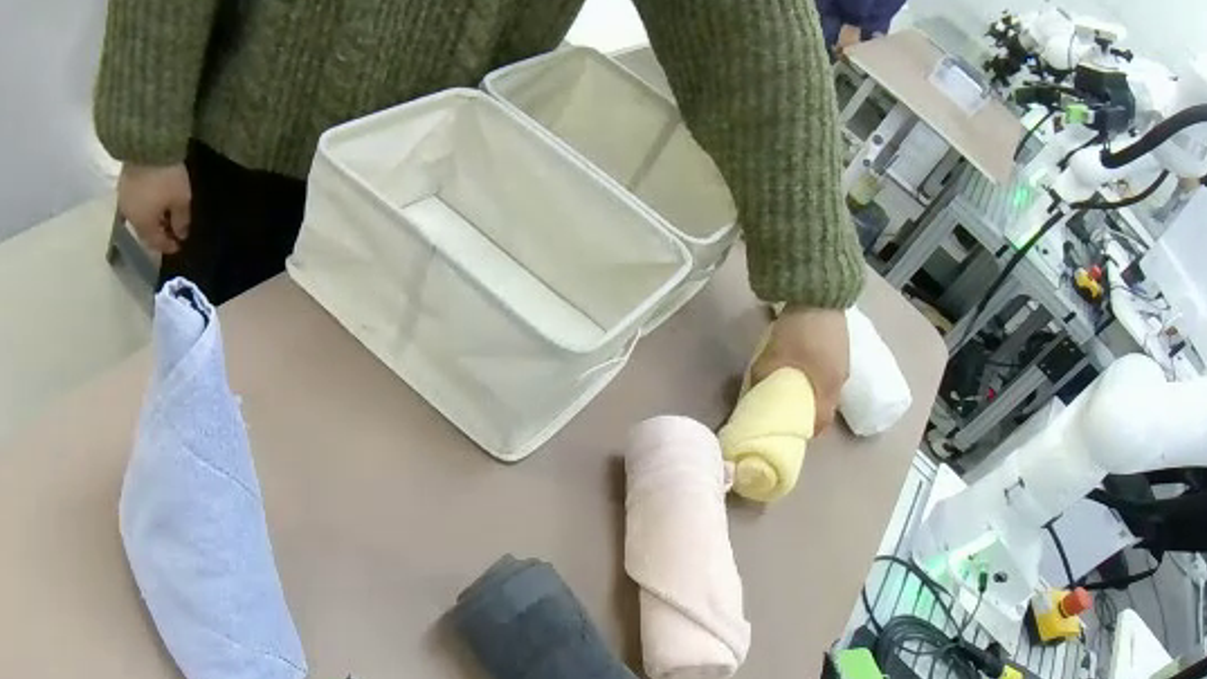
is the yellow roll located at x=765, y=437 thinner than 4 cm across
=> no
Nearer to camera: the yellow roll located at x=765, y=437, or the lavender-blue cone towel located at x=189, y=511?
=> the lavender-blue cone towel
